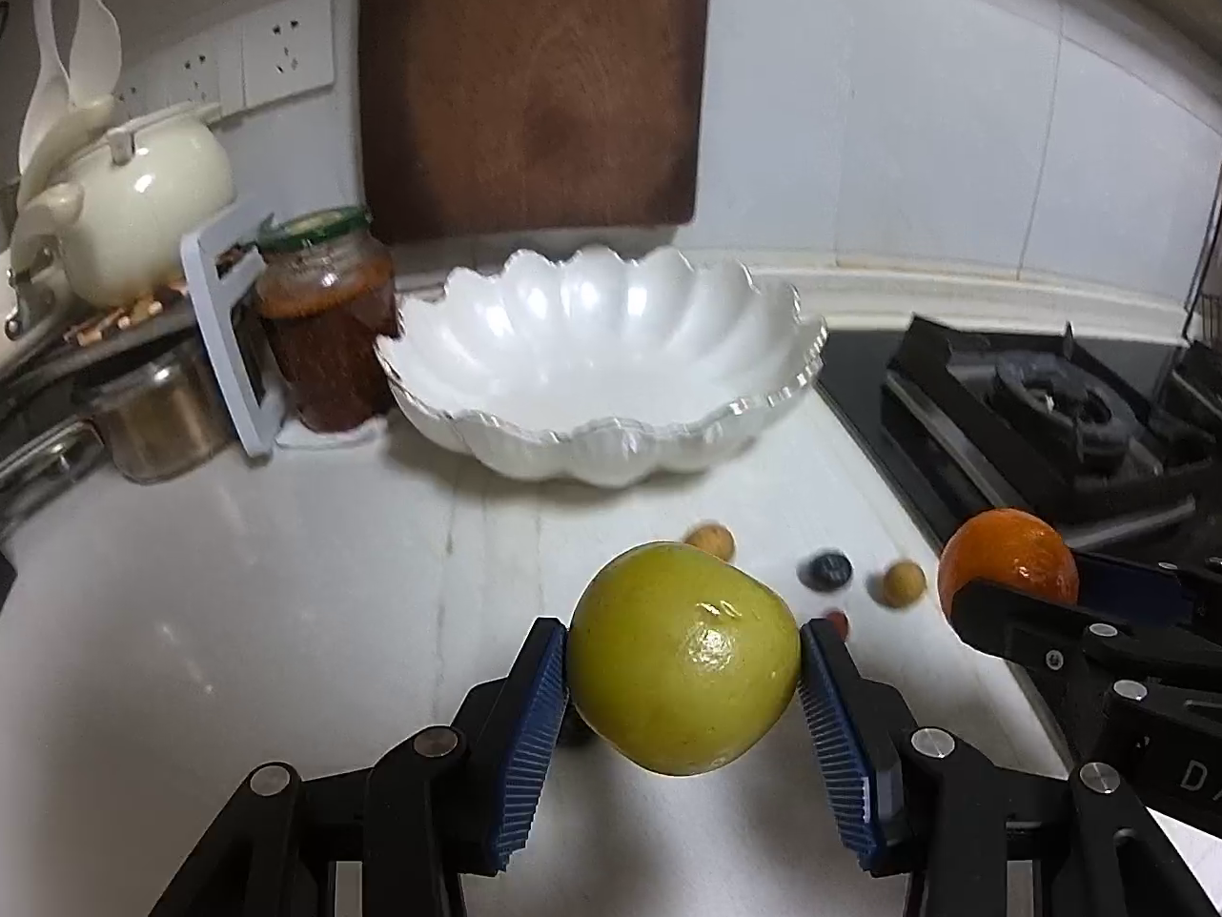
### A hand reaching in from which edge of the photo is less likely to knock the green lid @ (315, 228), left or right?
right

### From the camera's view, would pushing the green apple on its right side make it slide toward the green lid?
yes

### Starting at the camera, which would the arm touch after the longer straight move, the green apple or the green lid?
the green lid

